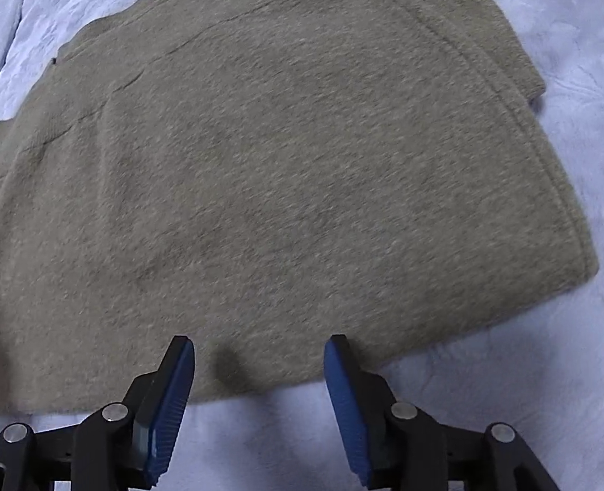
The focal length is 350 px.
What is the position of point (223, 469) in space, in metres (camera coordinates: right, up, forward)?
(-0.031, -0.096, 0.125)

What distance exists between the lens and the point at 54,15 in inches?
10.64

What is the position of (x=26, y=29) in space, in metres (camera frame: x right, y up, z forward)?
(-0.360, 0.302, 0.292)

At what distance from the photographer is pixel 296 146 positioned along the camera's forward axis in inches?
5.90

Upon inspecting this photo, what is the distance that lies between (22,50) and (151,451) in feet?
1.53

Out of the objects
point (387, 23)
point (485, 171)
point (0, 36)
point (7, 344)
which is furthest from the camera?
point (0, 36)

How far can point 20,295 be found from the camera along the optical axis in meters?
0.18

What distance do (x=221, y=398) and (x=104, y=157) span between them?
0.15 metres

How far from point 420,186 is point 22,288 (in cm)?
24.5

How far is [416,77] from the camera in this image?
0.14m

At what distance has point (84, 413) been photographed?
14.9 cm

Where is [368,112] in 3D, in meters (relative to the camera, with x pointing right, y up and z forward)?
(0.030, 0.058, 0.144)

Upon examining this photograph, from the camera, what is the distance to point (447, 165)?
12.9cm

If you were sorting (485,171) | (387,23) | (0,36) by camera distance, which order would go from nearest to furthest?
1. (485,171)
2. (387,23)
3. (0,36)

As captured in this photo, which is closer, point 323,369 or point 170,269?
point 323,369

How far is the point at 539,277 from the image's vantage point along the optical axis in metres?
0.11

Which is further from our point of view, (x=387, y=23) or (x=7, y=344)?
(x=7, y=344)

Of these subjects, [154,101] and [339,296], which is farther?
[154,101]

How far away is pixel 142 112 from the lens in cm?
17.6

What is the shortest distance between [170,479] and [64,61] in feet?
1.00

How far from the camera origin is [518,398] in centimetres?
9.9

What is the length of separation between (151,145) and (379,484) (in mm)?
180

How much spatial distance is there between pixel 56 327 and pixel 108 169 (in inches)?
3.94
